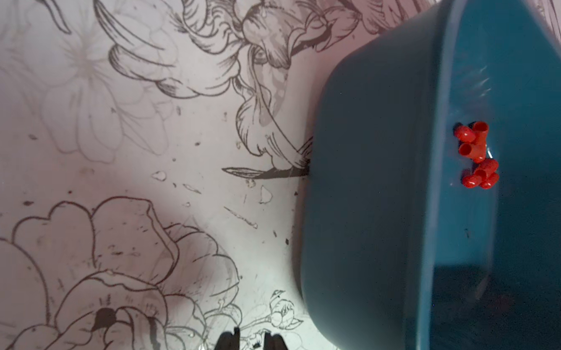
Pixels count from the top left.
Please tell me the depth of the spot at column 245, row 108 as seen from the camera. 12.4 cm
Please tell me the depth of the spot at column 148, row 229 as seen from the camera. 9.8 cm
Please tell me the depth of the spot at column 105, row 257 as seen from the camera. 8.9 cm
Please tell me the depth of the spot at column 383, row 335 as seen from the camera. 9.2 cm
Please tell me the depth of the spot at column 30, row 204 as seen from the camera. 7.8 cm
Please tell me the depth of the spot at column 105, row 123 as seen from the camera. 9.1 cm
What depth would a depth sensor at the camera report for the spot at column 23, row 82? 7.8 cm
